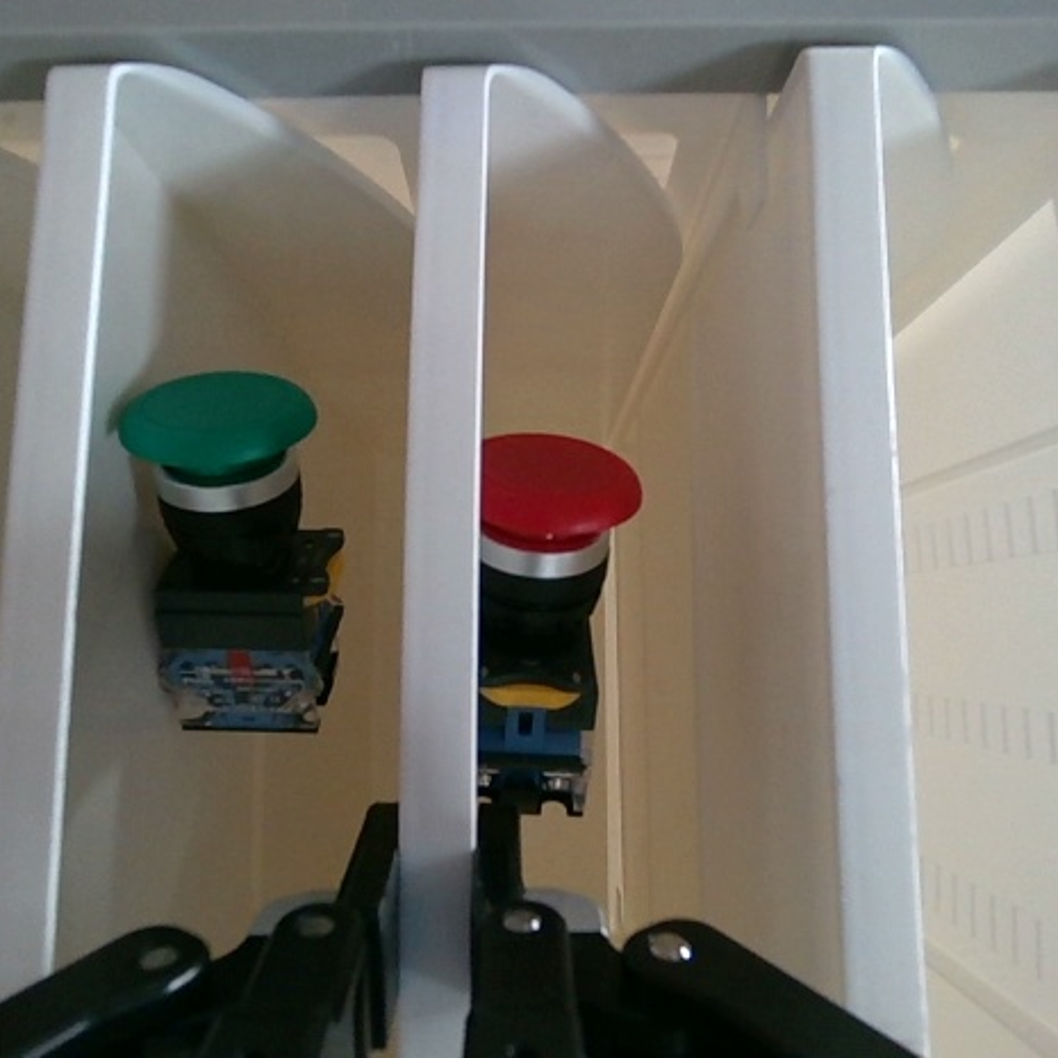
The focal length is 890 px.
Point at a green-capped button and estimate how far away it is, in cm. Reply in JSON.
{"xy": [215, 426], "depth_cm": 17.4}
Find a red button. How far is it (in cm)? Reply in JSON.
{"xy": [554, 490], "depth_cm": 16.8}
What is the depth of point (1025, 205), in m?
0.194
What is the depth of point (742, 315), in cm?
18.7
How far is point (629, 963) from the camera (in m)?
0.108
